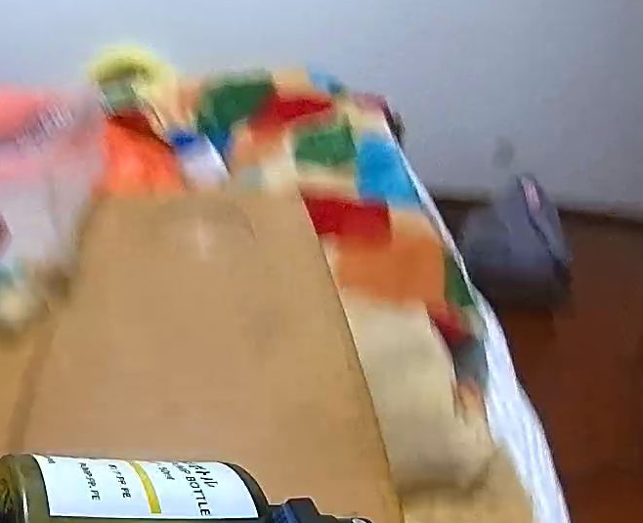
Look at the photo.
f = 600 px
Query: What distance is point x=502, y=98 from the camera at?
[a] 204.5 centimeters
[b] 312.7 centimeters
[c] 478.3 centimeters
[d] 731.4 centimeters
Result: a
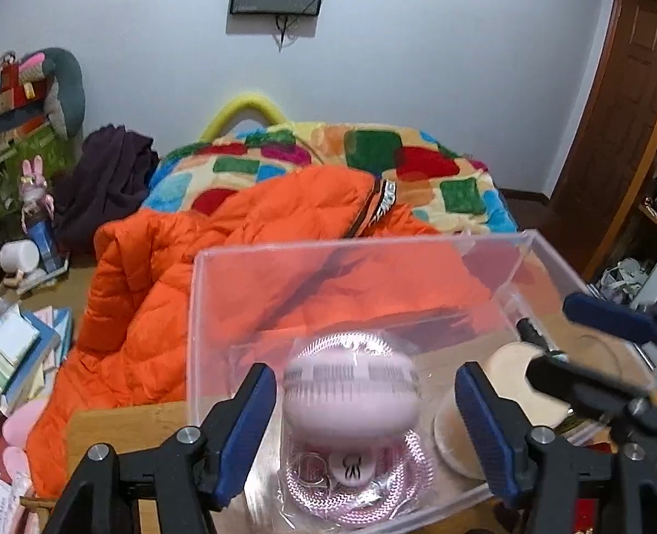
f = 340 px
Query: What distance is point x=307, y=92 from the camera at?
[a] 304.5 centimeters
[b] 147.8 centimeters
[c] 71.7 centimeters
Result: b
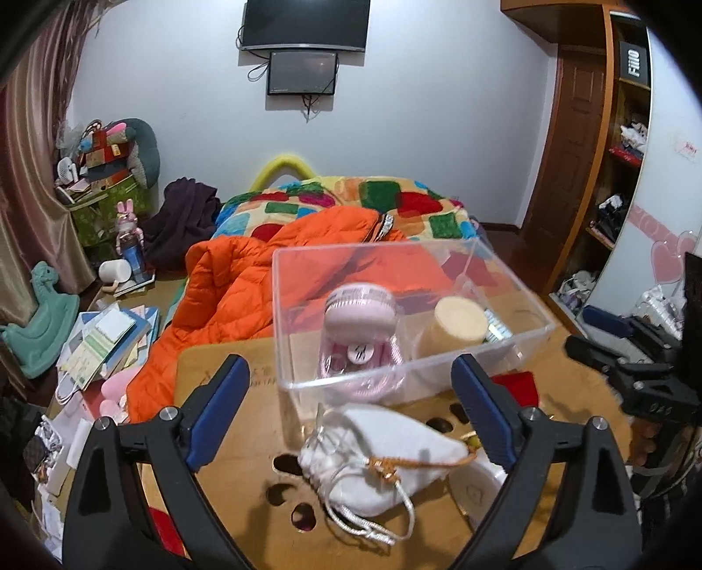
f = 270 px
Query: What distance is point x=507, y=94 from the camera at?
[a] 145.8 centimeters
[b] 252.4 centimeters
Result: a
